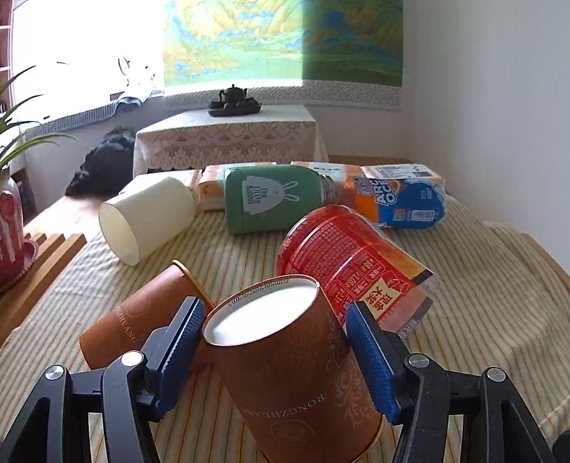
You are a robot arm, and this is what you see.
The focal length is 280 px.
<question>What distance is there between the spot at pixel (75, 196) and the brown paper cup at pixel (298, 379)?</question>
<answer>165.3 cm.</answer>
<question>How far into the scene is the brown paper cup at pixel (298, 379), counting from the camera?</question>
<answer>9.1 cm.</answer>
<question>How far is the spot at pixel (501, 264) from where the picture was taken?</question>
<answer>26.4 cm.</answer>
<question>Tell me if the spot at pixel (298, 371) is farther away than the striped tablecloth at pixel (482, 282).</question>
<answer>No.</answer>
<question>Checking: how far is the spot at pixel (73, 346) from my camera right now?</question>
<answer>17.4 cm.</answer>
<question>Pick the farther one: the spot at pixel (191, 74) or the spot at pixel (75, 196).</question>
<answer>The spot at pixel (191, 74).</answer>
